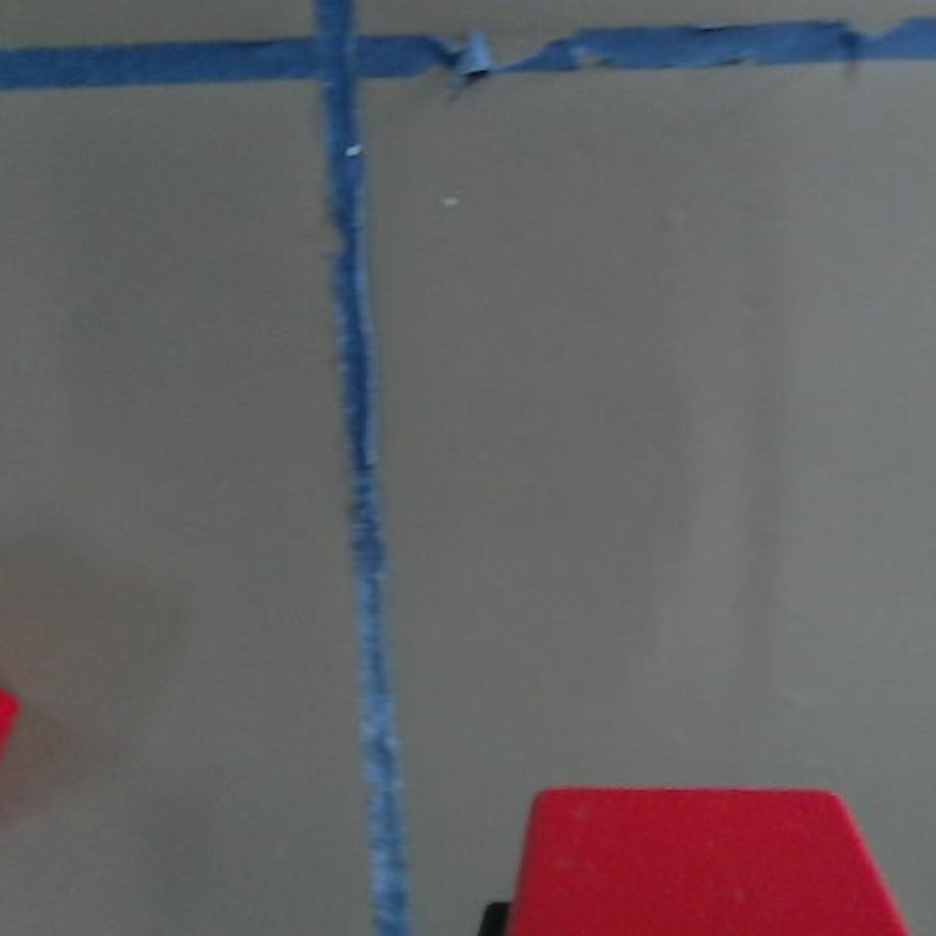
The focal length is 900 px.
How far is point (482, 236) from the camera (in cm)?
22.5
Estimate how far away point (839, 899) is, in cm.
10.3
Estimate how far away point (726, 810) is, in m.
0.118
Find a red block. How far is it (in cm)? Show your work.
Pixel: (621, 862)
Opposite edges: (523, 862), (872, 862)
Size in pixels = 872 - 523 = 349 px
Real size ~ 4.2 cm
Distance from the camera = focal length * real size / size in pixels = 900 * 4.2 / 349 = 10.8 cm
